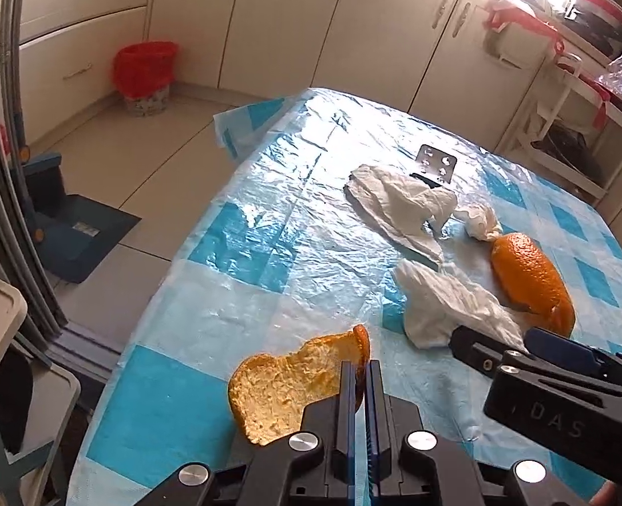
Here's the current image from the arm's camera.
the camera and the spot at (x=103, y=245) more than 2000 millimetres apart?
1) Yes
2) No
2)
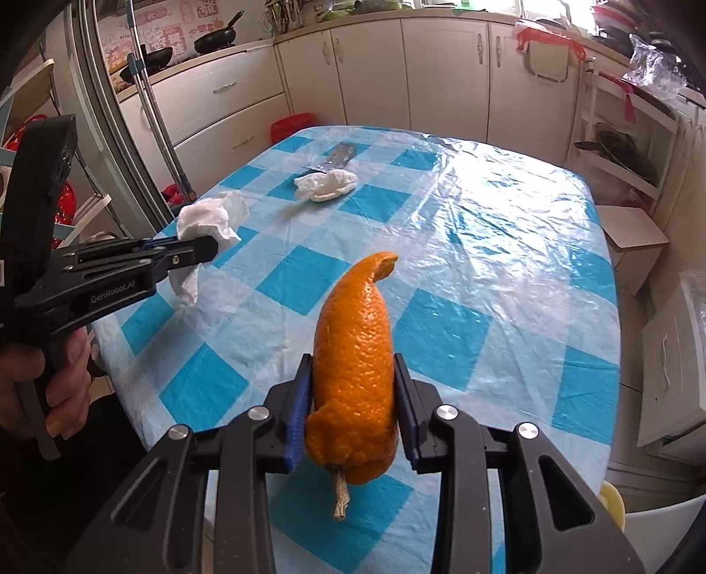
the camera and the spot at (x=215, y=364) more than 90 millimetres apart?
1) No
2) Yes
2)
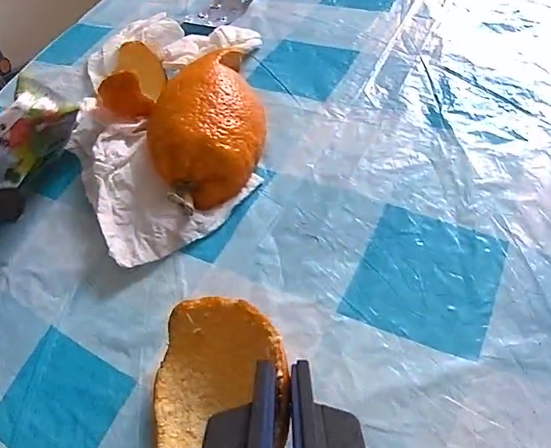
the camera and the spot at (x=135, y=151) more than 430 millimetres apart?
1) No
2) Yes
1)
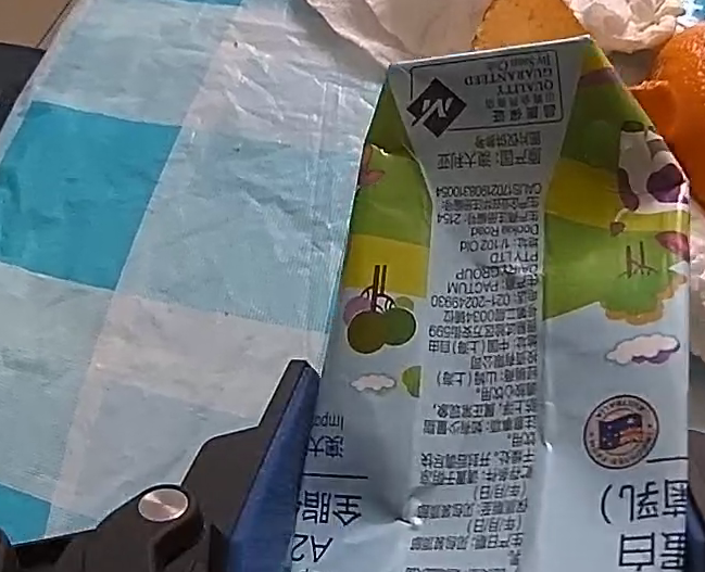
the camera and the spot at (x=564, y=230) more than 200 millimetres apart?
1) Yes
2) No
2)
